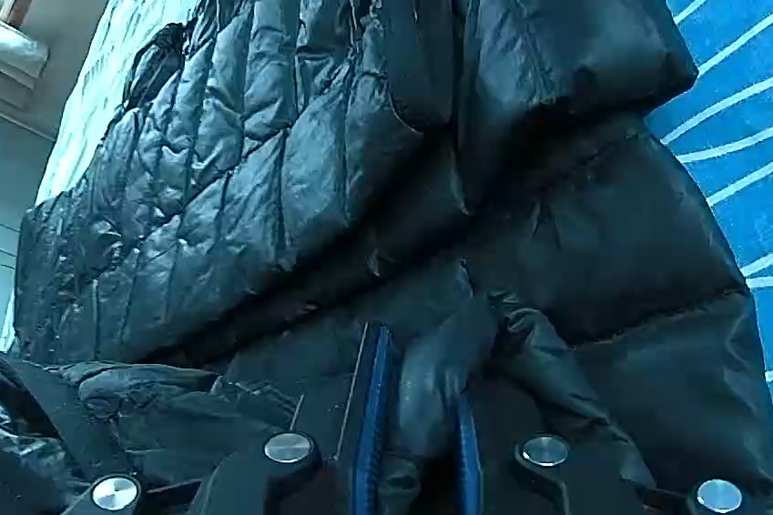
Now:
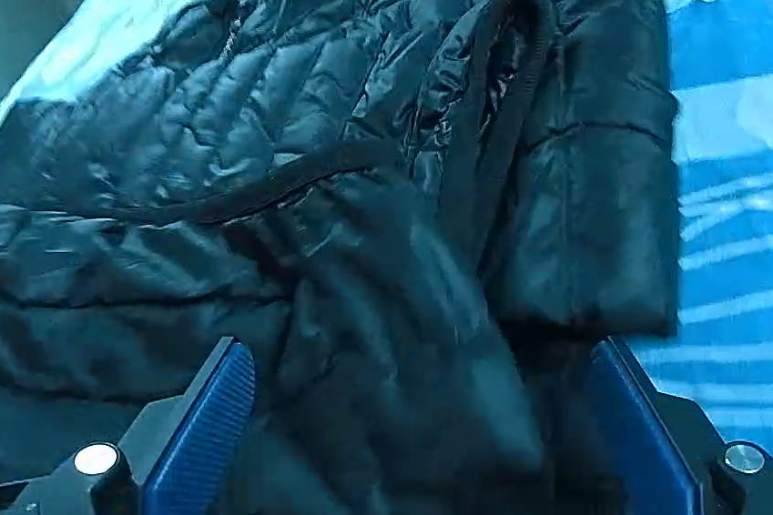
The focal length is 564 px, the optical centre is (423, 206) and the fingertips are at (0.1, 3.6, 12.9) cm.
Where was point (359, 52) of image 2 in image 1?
out of view
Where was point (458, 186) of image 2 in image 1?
[404, 46]
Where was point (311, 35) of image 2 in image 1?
[245, 8]
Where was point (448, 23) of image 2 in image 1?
out of view
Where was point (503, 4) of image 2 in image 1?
out of view
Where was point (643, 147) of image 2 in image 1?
out of view
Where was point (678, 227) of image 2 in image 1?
out of view
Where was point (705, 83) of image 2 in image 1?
out of view
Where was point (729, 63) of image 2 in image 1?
out of view
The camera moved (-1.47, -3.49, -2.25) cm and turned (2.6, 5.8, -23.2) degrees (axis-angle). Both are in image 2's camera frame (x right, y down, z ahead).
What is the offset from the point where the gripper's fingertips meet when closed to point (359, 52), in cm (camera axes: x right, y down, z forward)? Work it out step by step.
In image 1: out of view, so can't triangulate
Depth by eye ≈ 26.8 cm
Right of the camera ≈ -3.1 cm
Down from the camera ≈ -7.6 cm
From the fingertips = (right, down, depth) - fingertips = (-3.1, -7.6, 26.8) - (0.1, 3.6, 12.9) = (-3.2, -11.2, 13.9) cm
Between the fingers? no
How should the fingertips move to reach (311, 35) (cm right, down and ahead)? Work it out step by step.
In image 1: (245, 8)
Lens distortion: too large to triangulate
Depth by eye ≈ 32.7 cm
Right of the camera ≈ -6.8 cm
Down from the camera ≈ -10.4 cm
From the fingertips = (right, down, depth) - fingertips = (-6.8, -10.4, 32.7) - (0.1, 3.6, 12.9) = (-6.9, -14.0, 19.8) cm
Between the fingers? no
